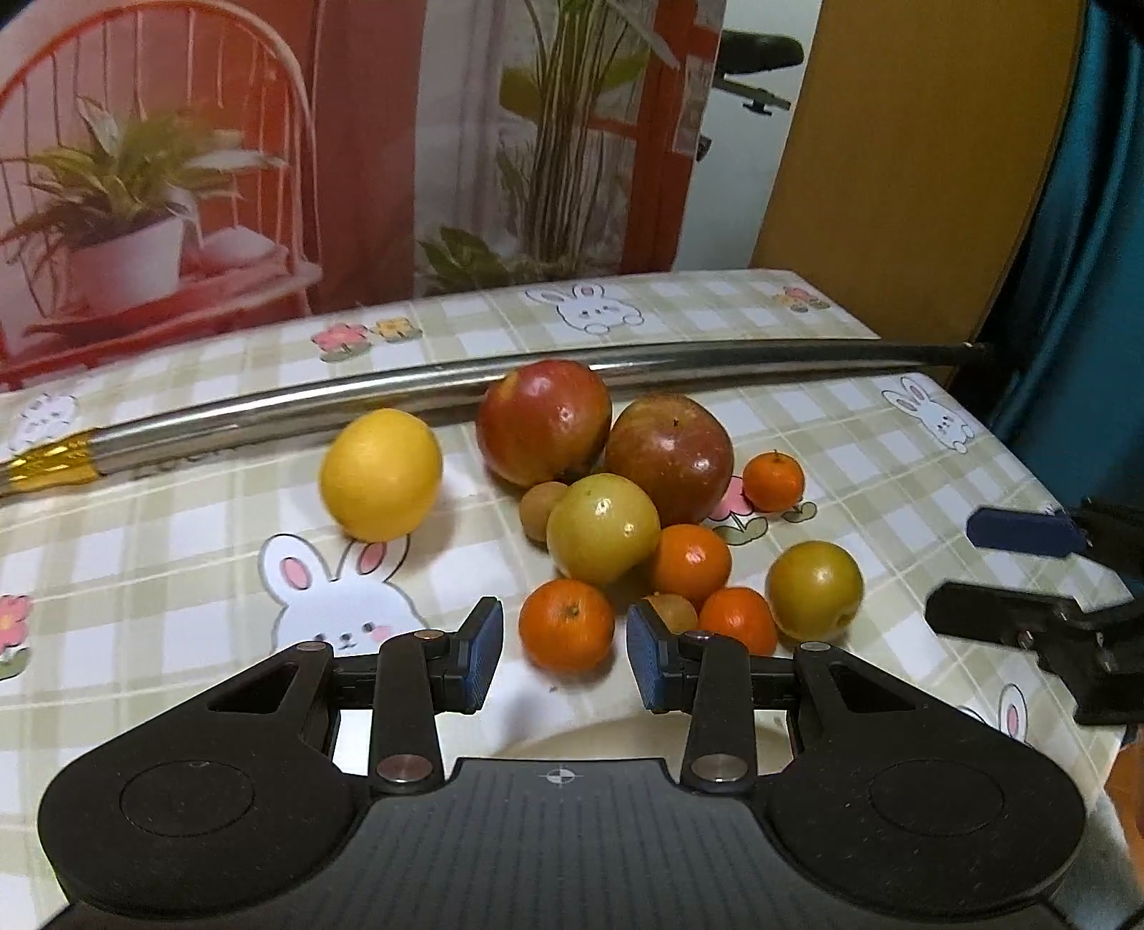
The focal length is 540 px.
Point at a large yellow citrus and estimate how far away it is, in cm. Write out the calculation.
Location: (379, 479)
Edges: (355, 420), (410, 531)
Apparent span = √((410 - 355)² + (531 - 420)²) = 124 px
Real span ≈ 5.3 cm
Distance = focal length · real span / apparent span = 540 · 5.3 / 124 = 23.1 cm
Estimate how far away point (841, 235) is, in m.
0.527
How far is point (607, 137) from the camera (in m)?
0.557
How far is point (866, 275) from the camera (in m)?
0.536
